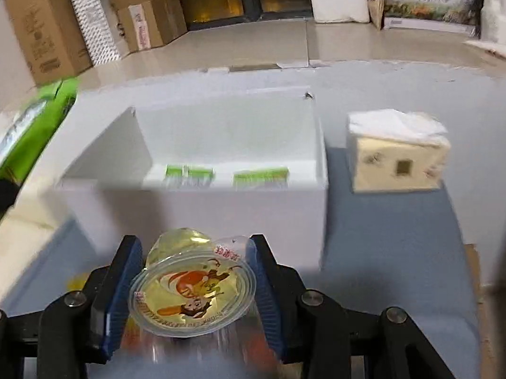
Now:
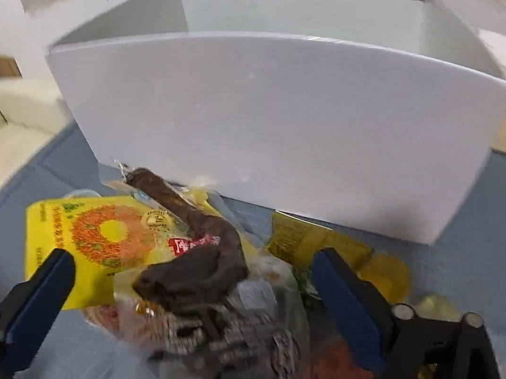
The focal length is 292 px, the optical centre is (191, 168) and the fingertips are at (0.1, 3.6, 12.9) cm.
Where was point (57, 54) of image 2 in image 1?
[60, 191]
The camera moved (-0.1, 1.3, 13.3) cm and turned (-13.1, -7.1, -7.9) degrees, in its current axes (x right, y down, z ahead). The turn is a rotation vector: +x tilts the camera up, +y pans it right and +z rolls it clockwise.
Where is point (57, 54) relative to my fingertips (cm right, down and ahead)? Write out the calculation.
Match in image 1: (60, 191)
Lens distortion: too large to triangulate
Depth ≈ 17.6 cm
Right of the camera ≈ -9.3 cm
Down from the camera ≈ -7.9 cm
From the fingertips = (right, down, depth) - fingertips = (-9.3, -7.9, 17.6) - (0.1, 3.6, 12.9) = (-9.4, -11.5, 4.7) cm
Between the fingers? no
